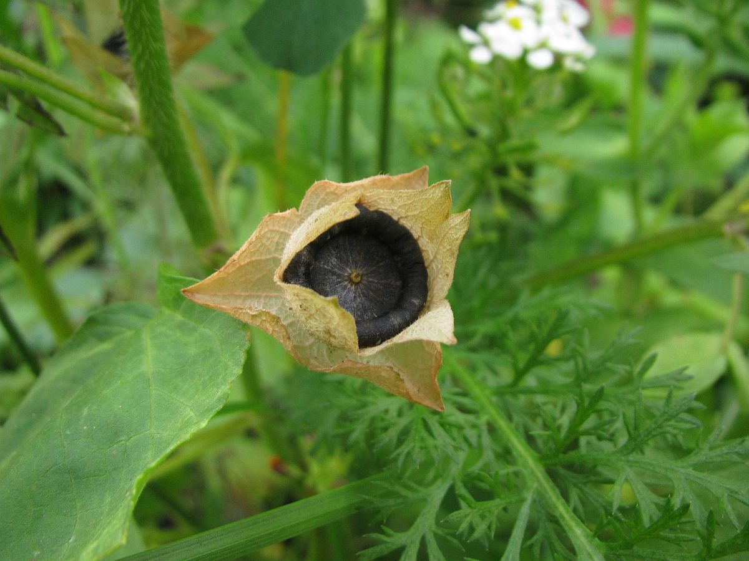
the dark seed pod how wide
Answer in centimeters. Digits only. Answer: 1.1
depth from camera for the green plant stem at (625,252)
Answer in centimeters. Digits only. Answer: 12.2
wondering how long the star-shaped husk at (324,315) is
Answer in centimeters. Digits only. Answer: 2.2
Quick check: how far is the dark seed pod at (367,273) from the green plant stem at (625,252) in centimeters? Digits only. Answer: 5.1
